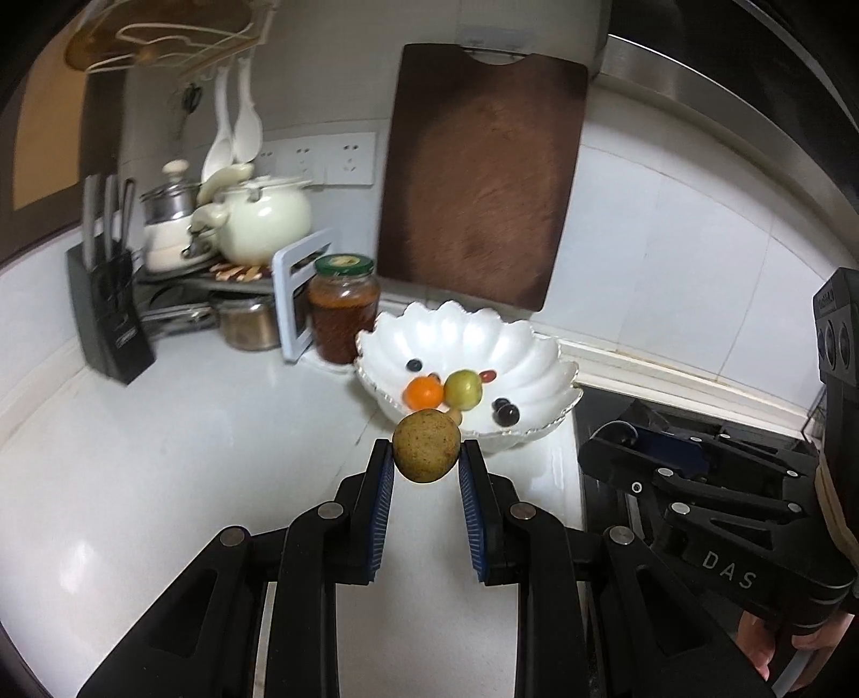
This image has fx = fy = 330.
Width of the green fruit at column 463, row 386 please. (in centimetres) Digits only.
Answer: 4.4
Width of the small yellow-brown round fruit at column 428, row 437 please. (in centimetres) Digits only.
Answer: 2.3
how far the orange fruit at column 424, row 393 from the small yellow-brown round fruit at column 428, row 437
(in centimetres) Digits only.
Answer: 26.7
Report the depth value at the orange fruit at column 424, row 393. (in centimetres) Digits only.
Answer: 37.6
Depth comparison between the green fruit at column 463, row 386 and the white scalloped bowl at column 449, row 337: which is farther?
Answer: white scalloped bowl
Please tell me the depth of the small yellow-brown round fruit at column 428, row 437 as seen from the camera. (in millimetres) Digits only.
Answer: 109
